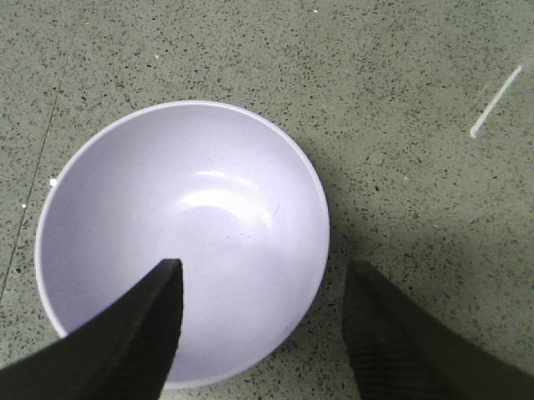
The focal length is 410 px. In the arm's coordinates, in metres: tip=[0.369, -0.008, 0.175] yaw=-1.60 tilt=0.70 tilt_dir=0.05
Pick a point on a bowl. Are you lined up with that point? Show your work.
Bowl: at (197, 182)
Going straight down, the gripper lands at: (272, 304)
Gap right in the image ≈ -0.045 m
Gap up in the image ≈ 0.068 m
Image right, in the arm's axes = (cos(yaw), sin(yaw)) = (cos(-1.60), sin(-1.60)) = (-0.029, -1.000)
Image up, in the arm's axes = (-sin(yaw), cos(yaw)) = (1.000, -0.029)
Move = gap right × image right + gap up × image up = -0.045 × (-0.029, -1.000) + 0.068 × (1.000, -0.029) = (0.069, 0.043) m
Target = tip + move = (0.369, -0.008) + (0.069, 0.043) = (0.438, 0.035) m
Length of the move = √(0.069² + 0.043²) = 0.081 m
Lined up (within 0.02 m)? 0.081 ≥ 0.02, so no
